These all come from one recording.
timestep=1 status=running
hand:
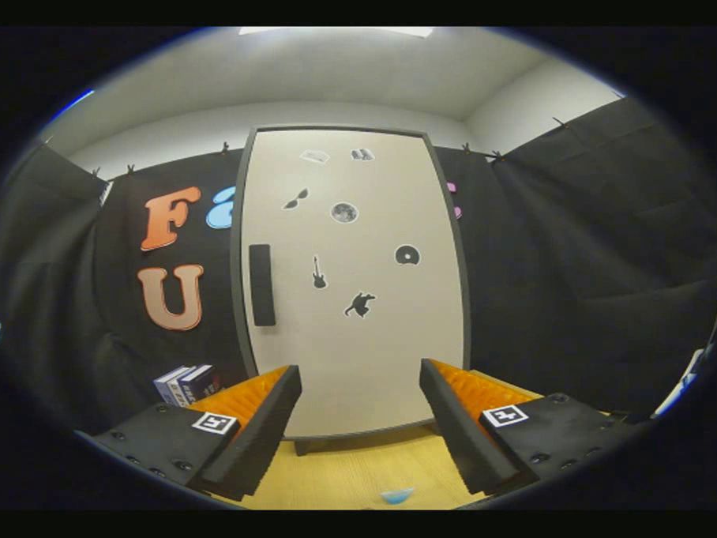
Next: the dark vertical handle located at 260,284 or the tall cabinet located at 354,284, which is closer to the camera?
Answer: The dark vertical handle.
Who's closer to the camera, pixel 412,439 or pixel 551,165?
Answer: Pixel 412,439.
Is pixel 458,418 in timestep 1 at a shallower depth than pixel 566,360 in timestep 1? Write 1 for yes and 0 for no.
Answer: 1
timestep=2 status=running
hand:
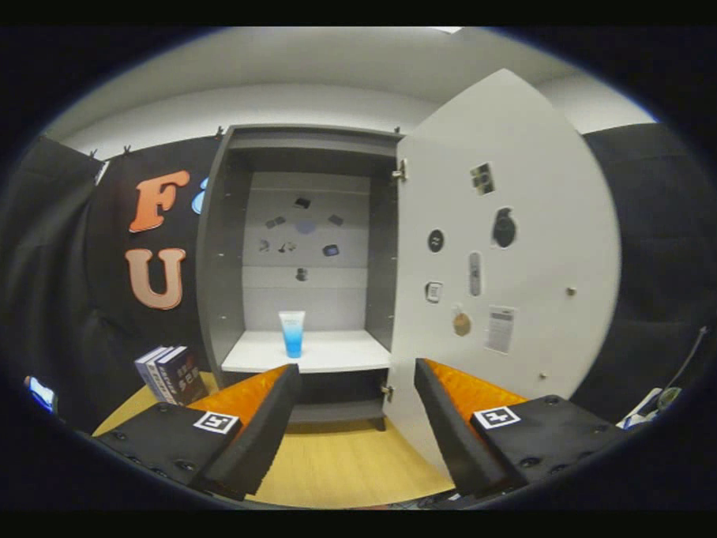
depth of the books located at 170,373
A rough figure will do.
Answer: 503 mm.
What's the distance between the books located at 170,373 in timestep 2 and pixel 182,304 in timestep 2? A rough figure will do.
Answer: 396 mm.
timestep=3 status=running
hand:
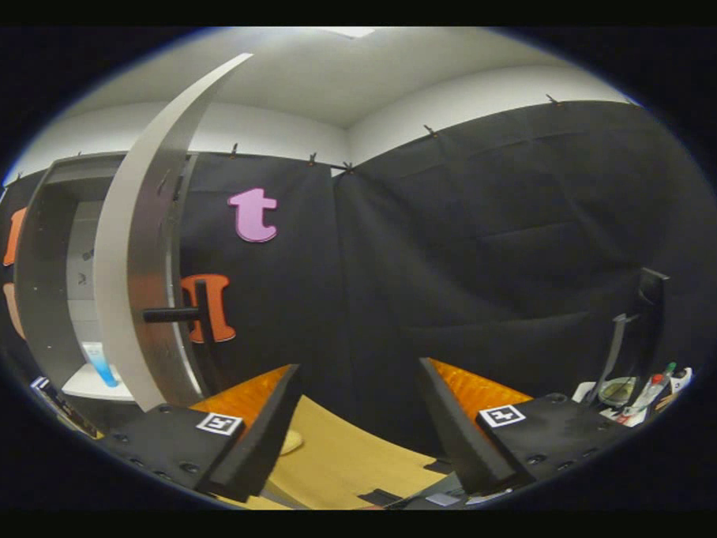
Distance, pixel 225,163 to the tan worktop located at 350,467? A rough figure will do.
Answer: 1426 mm.
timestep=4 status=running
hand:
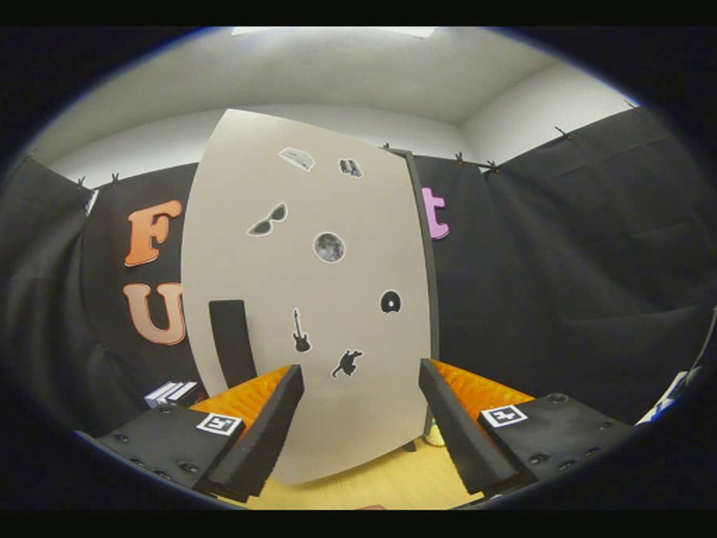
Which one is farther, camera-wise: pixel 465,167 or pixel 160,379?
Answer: Pixel 465,167.
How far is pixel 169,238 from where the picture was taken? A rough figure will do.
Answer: 800 mm.
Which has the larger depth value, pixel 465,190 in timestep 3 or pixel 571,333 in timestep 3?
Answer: Pixel 465,190 in timestep 3.
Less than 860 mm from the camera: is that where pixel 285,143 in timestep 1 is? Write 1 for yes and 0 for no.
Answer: 1
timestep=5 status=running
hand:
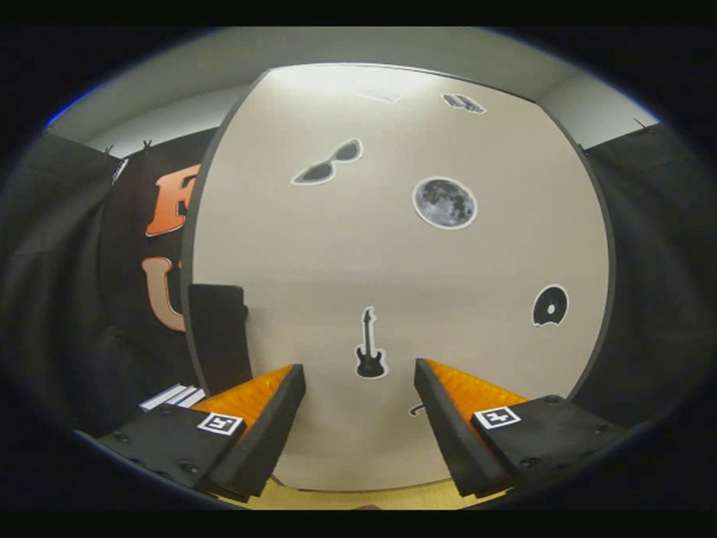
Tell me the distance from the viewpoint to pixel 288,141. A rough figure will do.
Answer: 170 mm.
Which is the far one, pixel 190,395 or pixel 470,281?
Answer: Pixel 190,395.
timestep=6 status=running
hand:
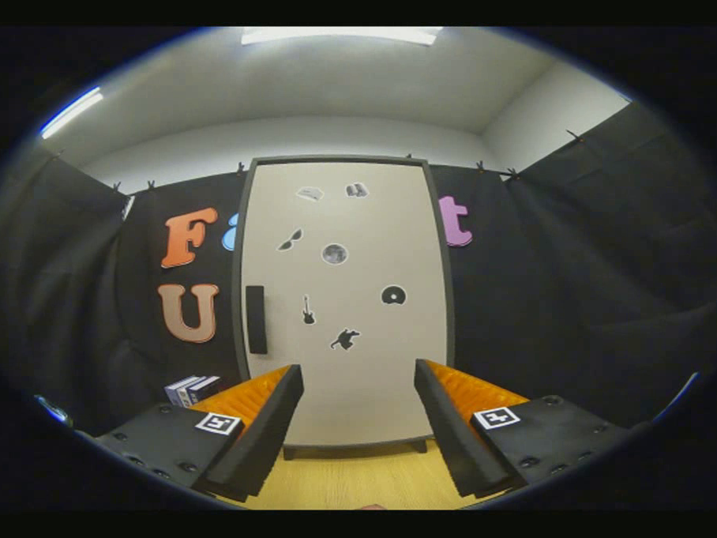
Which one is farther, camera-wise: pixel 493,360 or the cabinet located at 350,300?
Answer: Pixel 493,360.
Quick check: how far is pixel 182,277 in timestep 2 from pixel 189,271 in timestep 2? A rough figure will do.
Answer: 41 mm.
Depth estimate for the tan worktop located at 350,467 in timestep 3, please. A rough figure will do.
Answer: 508 mm.
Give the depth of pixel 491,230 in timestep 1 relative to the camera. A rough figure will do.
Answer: 1110 mm.
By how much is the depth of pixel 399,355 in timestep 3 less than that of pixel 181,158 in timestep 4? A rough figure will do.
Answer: 531 mm.
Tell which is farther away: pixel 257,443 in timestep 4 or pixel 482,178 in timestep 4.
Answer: Pixel 482,178 in timestep 4.
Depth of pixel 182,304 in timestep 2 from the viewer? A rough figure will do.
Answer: 820 mm.
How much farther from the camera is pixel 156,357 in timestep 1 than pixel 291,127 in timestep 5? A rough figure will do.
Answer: 573 mm.
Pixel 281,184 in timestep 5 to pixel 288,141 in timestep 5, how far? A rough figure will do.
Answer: 45 mm.
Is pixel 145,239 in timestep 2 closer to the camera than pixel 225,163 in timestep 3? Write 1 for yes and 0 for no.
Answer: 1
